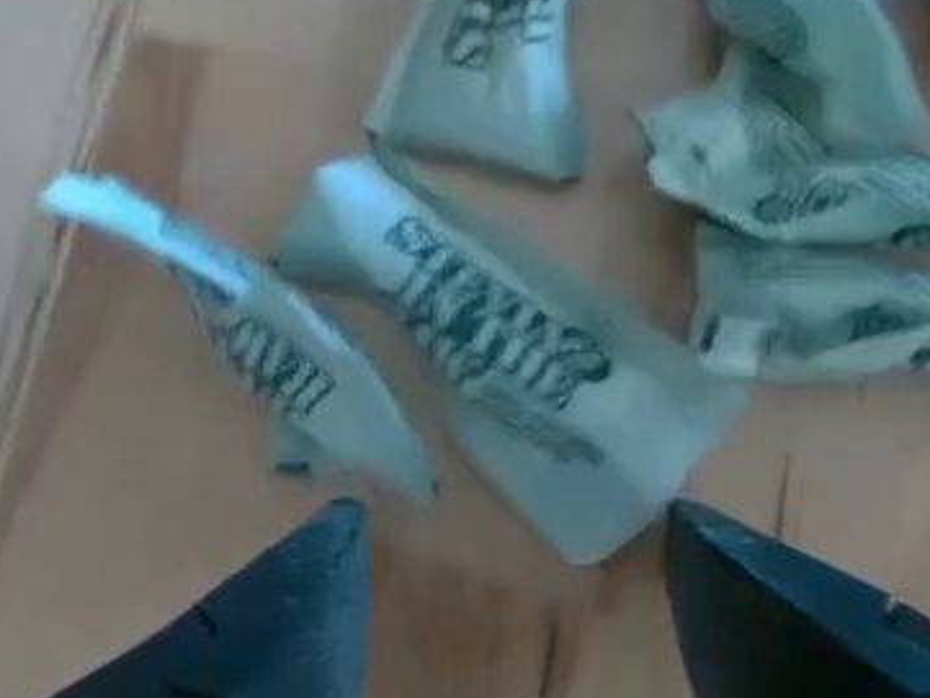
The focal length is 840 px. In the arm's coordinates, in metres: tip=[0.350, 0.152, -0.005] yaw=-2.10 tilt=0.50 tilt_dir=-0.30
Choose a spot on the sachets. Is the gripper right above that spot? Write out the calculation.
Sachets: pixel (488, 346)
Going straight down, the gripper lands at: (523, 531)
Offset right in the image ~ -0.003 m
Offset up in the image ~ 0.024 m
Image right, in the arm's axes = (cos(yaw), sin(yaw)) = (cos(-2.10), sin(-2.10)) = (-0.505, -0.863)
Image up, in the arm's axes = (-sin(yaw), cos(yaw)) = (0.863, -0.505)
Move = offset right * image right + offset up * image up = -0.003 * (-0.505, -0.863) + 0.024 * (0.863, -0.505) = (0.022, -0.010) m
New position = tip + move = (0.350, 0.152) + (0.022, -0.010) = (0.372, 0.142) m
Distance to move = sqrt(0.022**2 + (-0.010)**2) = 0.024 m
Lined up (within 0.02 m)? 0.024 >= 0.02, so no
